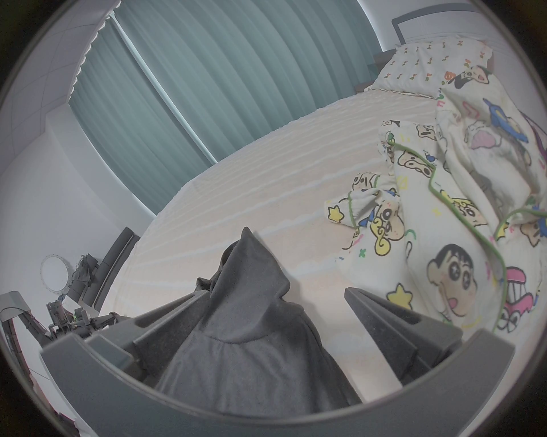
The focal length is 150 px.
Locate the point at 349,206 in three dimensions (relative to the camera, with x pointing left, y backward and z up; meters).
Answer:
(-0.074, -0.134, 0.012)

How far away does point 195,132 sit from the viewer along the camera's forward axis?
1185 millimetres

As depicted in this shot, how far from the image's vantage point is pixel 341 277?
12.7cm

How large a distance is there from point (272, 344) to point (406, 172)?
19.8 cm

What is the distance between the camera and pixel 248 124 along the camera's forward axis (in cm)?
114.6

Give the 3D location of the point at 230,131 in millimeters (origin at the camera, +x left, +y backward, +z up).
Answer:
(386, -1193, 784)

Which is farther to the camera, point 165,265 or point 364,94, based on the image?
point 364,94

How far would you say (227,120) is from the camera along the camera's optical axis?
44.09 inches

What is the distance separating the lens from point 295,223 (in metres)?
0.209

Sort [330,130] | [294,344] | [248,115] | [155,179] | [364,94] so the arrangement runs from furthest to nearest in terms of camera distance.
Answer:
[155,179] > [248,115] > [364,94] > [330,130] > [294,344]

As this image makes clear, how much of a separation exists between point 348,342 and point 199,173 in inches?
69.83

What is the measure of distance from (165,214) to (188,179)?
931mm

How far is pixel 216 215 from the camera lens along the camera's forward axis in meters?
0.369

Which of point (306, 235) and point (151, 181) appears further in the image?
point (151, 181)

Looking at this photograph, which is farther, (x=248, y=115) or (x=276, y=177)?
(x=248, y=115)

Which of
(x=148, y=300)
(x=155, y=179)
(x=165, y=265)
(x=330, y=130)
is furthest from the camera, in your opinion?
(x=155, y=179)

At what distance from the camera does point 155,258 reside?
403 mm

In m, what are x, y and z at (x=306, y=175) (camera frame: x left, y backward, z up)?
(-0.068, -0.287, 0.087)

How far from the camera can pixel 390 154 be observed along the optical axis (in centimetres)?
16.1

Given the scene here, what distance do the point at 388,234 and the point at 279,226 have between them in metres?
0.145

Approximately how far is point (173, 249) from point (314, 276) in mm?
403

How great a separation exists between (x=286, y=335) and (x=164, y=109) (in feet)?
5.855

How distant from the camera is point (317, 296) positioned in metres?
0.126
